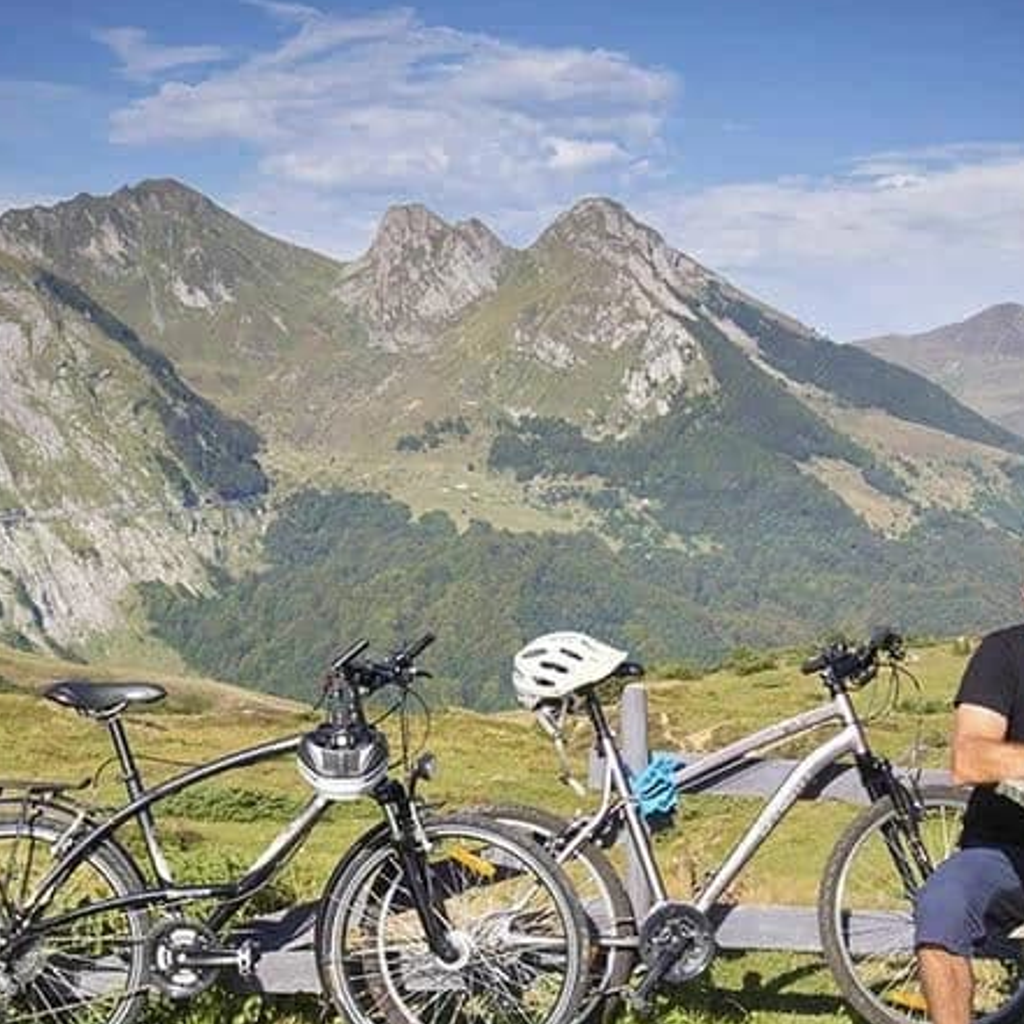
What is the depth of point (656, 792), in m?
7.500
